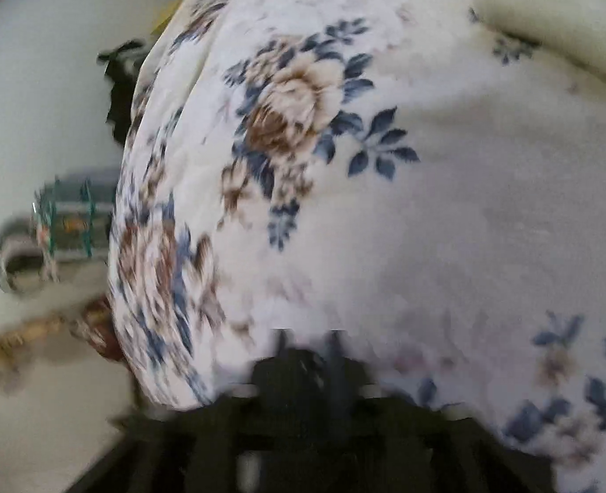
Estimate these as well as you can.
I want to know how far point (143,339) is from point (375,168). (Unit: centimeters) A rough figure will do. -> That's roughly 54 centimeters.
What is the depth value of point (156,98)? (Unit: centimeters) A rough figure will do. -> About 38 centimeters from the camera.
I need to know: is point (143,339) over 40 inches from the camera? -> No.
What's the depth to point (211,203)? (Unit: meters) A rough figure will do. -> I'd say 0.28 meters.
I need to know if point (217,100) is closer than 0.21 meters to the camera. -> No.
